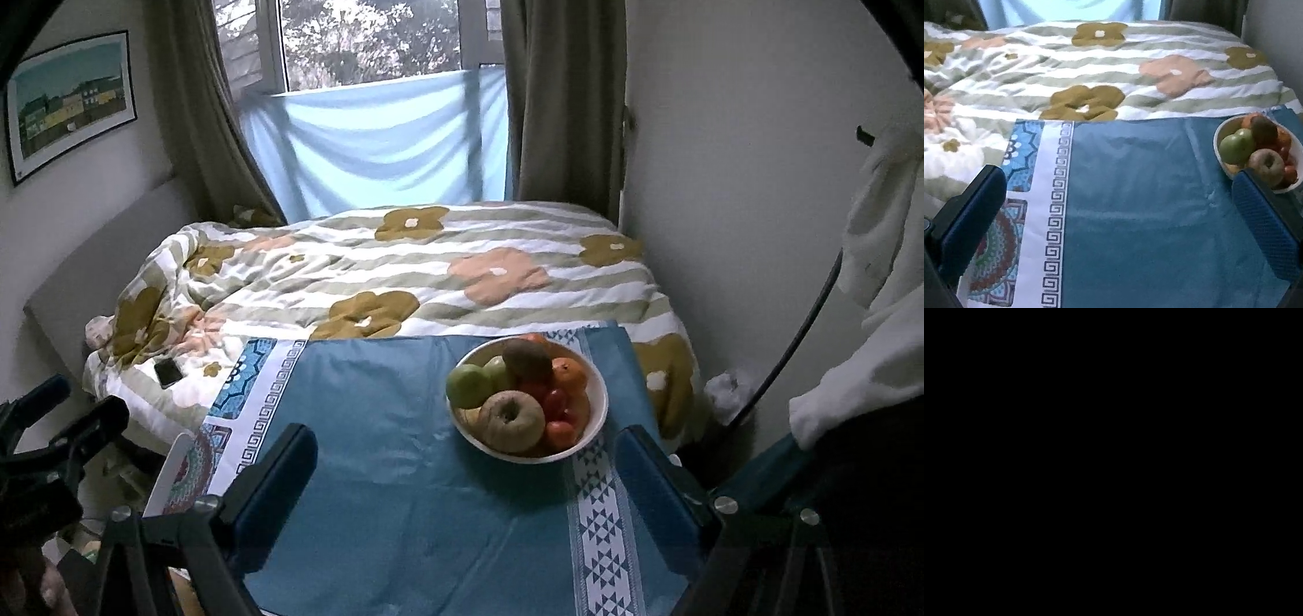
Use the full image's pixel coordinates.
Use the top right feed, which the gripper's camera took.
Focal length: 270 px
How far off is the blue cloth at pixel (1144, 217) from whoever took this picture (centimetres)? No need to be exact. Answer: around 41 centimeters
How far off is the surface at (925, 169) from whoever took this picture (centimetres)? No need to be exact. Answer: around 65 centimeters
How far off is the surface at (1242, 15) from whoever took this picture (centimetres)? No need to be exact. Answer: around 134 centimeters
How far off is the white bowl at pixel (1302, 169) from whoever took this picture (centimetres)? No need to be exact. Answer: around 42 centimeters
How far off is the surface at (1079, 75) from whoever took this picture (centimetres)? No need to be exact. Answer: around 100 centimeters
